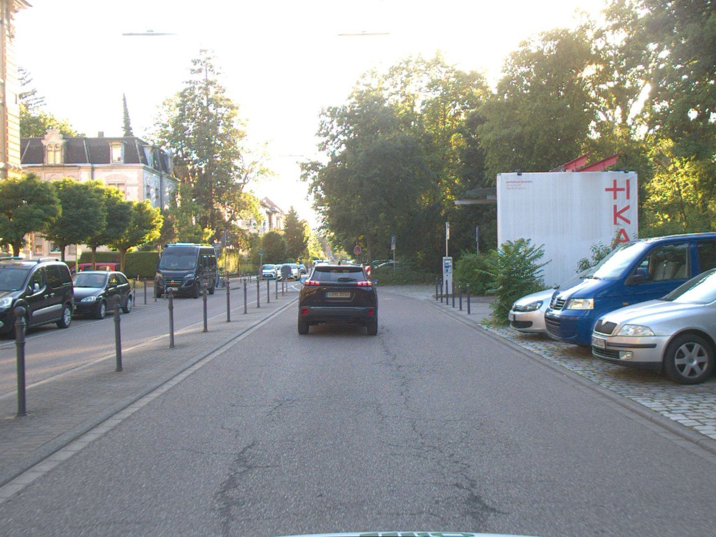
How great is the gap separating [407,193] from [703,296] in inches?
1753

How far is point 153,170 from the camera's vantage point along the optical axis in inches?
2825

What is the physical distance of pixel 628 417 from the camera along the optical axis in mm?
7289

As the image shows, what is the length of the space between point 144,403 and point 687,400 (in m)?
6.01

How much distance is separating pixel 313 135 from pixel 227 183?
1202 inches

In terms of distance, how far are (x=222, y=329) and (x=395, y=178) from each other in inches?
1354

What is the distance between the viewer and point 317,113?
171ft

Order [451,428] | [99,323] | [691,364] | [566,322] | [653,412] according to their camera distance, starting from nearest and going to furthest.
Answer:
[451,428] < [653,412] < [691,364] < [566,322] < [99,323]

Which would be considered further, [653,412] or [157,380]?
[157,380]

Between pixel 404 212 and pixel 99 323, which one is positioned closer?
pixel 99 323

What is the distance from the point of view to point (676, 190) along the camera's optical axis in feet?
183

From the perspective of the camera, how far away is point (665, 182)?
183 feet

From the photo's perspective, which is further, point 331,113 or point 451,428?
point 331,113

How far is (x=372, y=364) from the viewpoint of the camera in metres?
11.1

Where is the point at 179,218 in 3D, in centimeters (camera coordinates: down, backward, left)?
(-471, -7179, 1762)

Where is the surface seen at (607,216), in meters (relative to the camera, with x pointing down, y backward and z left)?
(-1.42, -20.63, -7.20)

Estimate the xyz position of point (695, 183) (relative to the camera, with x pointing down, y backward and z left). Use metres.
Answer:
(-3.35, -29.32, -13.88)

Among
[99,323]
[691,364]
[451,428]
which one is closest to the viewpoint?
[451,428]

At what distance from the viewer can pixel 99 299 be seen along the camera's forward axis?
2321cm

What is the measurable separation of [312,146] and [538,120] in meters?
24.1

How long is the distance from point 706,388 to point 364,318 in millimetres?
7573

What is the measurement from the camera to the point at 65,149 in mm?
68625

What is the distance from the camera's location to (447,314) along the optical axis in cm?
2269
